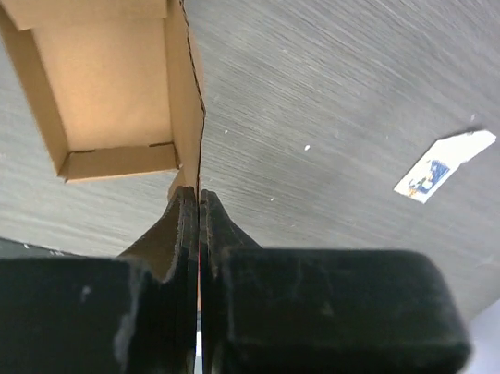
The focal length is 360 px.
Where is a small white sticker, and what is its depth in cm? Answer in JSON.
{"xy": [445, 166], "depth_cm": 38.0}
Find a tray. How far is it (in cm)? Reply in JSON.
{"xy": [103, 74], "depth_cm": 23.2}
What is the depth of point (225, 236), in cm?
9.3
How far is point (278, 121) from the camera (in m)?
0.306
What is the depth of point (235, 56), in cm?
26.7
